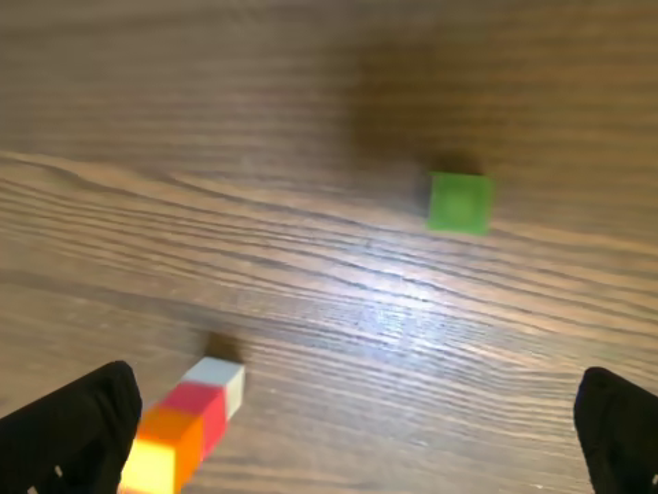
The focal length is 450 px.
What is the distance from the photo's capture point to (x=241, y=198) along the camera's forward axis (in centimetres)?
25.1

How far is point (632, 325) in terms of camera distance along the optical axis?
0.709 ft

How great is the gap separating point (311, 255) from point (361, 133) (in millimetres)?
70

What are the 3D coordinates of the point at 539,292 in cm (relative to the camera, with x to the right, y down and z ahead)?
(10.8, 2.4, 22.4)

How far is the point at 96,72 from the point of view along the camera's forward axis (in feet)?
0.85

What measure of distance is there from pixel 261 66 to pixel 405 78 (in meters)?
0.08

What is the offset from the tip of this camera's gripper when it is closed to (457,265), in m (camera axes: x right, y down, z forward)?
(0.061, -0.022, 0.132)

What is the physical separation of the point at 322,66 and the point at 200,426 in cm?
18.8

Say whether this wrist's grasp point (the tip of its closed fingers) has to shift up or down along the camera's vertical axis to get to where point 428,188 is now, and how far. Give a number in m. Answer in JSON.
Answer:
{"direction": "up", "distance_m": 0.061}

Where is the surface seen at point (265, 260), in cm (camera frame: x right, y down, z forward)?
(-3.5, 0.7, 25.4)

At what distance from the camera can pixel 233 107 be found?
0.24 m

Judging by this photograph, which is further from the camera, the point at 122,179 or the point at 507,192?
the point at 122,179

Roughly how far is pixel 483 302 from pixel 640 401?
0.514 feet

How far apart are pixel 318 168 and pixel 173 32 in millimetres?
107

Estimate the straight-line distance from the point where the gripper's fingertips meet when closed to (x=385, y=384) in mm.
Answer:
160

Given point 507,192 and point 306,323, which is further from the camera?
point 306,323

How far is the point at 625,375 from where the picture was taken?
221 millimetres

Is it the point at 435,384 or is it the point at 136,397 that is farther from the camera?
the point at 435,384

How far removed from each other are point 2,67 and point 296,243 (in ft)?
0.67

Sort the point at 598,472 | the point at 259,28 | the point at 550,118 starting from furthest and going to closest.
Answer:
1. the point at 259,28
2. the point at 550,118
3. the point at 598,472

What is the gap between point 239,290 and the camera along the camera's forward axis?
0.26 m

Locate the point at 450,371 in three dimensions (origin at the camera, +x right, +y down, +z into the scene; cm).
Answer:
(6.6, 6.8, 24.0)

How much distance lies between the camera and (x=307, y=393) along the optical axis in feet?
0.86

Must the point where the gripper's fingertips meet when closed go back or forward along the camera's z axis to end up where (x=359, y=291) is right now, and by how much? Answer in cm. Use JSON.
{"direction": "forward", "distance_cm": 14.6}

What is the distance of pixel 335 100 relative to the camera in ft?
0.77

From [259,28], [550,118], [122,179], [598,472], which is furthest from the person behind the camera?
[122,179]

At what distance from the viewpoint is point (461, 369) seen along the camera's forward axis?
239 mm
